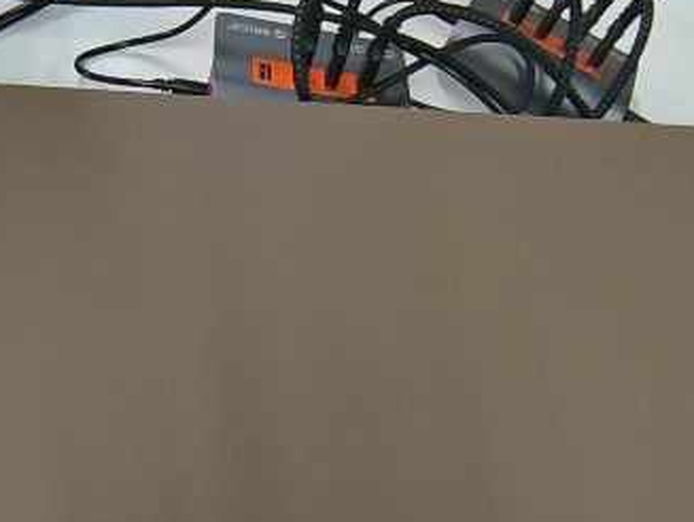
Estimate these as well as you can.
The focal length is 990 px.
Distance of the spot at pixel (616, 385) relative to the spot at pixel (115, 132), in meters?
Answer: approx 0.202 meters
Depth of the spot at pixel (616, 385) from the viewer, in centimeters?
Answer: Its depth is about 36.0 centimeters.
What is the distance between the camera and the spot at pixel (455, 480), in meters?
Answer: The spot at pixel (455, 480) sits about 0.322 meters away.
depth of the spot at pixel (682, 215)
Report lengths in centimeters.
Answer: About 40.9 centimeters from the camera.
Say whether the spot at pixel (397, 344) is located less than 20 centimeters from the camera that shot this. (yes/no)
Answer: No
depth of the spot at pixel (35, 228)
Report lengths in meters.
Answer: Somewhere near 0.328 meters.
